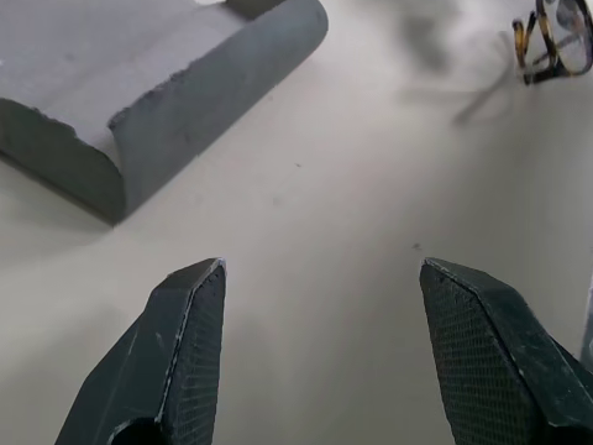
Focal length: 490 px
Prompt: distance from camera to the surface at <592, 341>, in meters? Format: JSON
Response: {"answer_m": 0.370}

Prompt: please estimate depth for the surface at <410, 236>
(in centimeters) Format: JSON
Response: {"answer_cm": 19.1}

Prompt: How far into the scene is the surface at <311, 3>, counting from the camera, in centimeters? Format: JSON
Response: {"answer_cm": 22.8}

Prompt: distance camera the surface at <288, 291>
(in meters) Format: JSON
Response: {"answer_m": 0.163}

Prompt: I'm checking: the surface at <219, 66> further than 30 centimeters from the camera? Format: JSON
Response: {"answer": false}

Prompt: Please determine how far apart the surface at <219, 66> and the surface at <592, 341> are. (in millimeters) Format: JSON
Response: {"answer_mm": 346}

